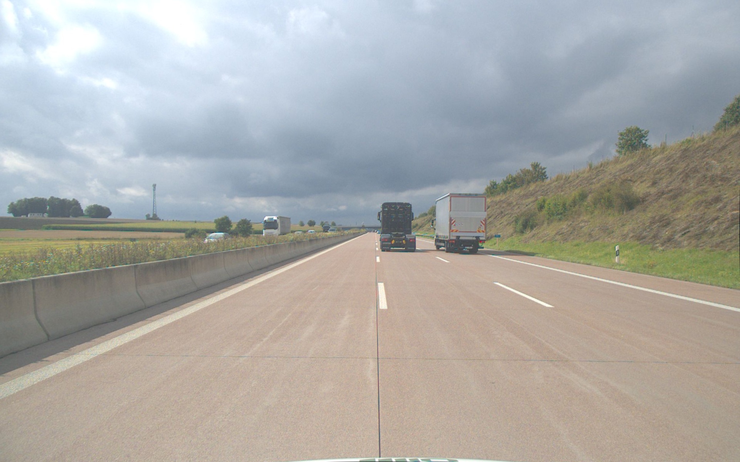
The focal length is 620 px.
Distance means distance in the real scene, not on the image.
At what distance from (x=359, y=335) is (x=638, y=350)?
377 centimetres

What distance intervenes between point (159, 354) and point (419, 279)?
40.8 ft

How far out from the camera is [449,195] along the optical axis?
41.2 m

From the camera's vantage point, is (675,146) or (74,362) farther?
(675,146)

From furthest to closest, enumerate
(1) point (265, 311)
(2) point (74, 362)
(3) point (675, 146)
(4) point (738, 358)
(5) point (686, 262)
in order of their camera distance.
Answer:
(3) point (675, 146)
(5) point (686, 262)
(1) point (265, 311)
(4) point (738, 358)
(2) point (74, 362)

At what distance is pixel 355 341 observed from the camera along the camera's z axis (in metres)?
8.57

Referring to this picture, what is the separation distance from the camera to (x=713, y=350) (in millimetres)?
8255

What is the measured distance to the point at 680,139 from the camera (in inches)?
2183

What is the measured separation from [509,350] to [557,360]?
0.71 meters

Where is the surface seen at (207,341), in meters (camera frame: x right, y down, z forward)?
(-2.30, 1.48, 8.48)

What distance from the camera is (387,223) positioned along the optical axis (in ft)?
157

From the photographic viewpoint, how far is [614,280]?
19.7 m

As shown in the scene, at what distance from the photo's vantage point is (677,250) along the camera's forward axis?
30.8 meters

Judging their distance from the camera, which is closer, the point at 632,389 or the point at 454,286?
the point at 632,389

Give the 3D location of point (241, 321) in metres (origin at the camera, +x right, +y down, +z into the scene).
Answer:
(-2.20, 1.48, 10.22)

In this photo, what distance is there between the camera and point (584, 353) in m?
7.84

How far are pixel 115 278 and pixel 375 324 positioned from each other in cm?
469

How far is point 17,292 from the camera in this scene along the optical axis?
7.92 metres

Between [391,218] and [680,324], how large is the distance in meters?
37.8

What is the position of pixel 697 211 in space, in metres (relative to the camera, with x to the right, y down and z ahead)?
(18.04, -0.85, 34.93)

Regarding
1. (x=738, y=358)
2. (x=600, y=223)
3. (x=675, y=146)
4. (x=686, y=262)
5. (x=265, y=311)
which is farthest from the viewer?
(x=675, y=146)

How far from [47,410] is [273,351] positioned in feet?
9.76

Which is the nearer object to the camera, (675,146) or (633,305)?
(633,305)
